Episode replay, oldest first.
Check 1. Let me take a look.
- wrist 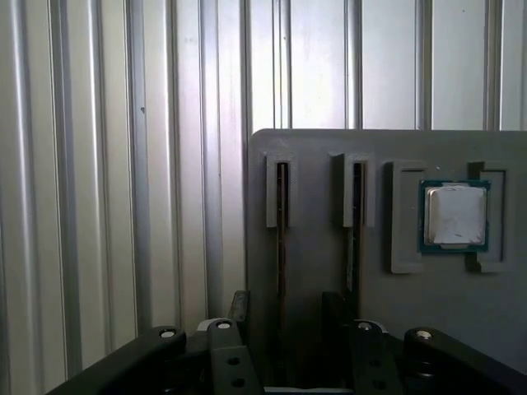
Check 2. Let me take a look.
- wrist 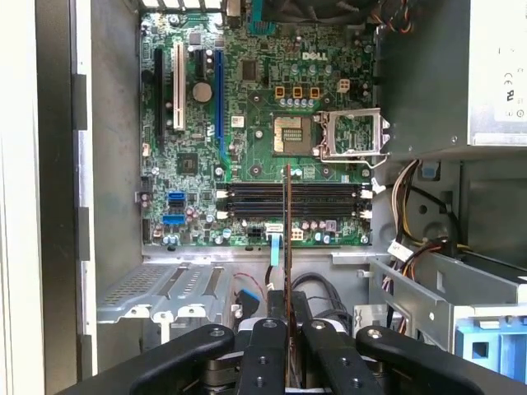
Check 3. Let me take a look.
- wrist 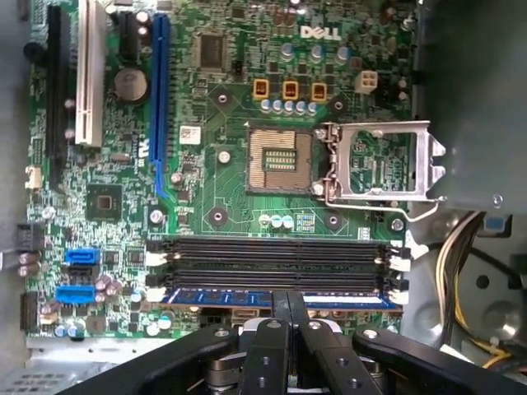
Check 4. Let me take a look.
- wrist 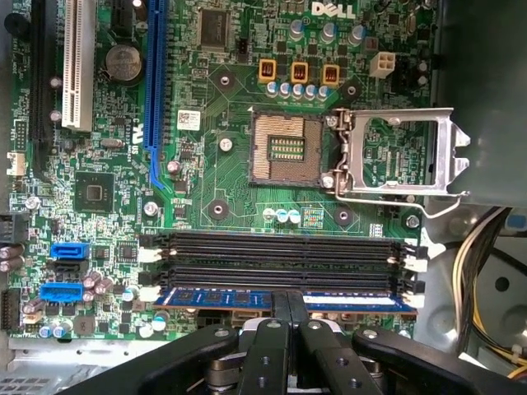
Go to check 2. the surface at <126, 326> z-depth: 12 in
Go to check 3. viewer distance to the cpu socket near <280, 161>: 8 in
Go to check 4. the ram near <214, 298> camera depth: 7 in
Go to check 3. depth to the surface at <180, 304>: 7 in
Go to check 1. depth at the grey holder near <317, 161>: 7 in
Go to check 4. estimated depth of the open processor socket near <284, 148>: 8 in
